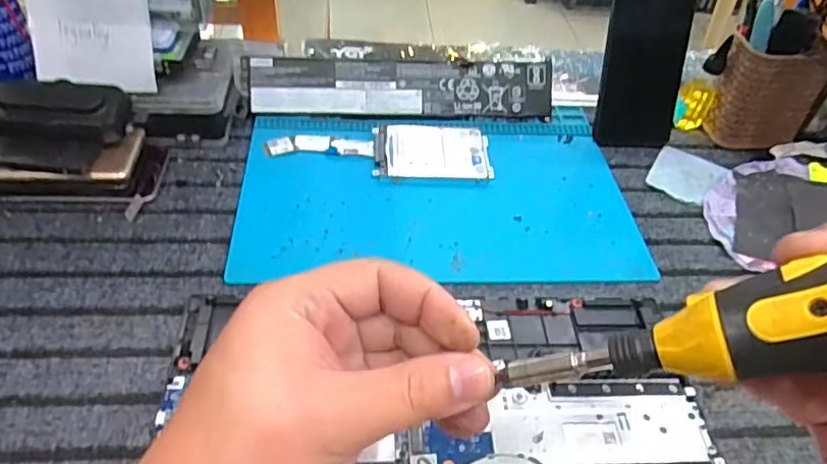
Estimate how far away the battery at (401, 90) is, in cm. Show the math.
Edges: (248, 86), (552, 90)
True span ~ 30.7 cm
Apparent span = sqrt((552 - 248)**2 + (90 - 86)**2) = 304 px
Focal length ~ 600 px
Distance = focal length * true span / apparent span = 600 * 30.7 / 304 = 60.6 cm
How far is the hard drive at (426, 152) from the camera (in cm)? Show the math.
Edges: (374, 154), (488, 156)
True span ~ 10.8 cm
Apparent span = sqrt((488 - 374)**2 + (156 - 154)**2) = 114 px
Distance = focal length * true span / apparent span = 600 * 10.8 / 114 = 56.8 cm
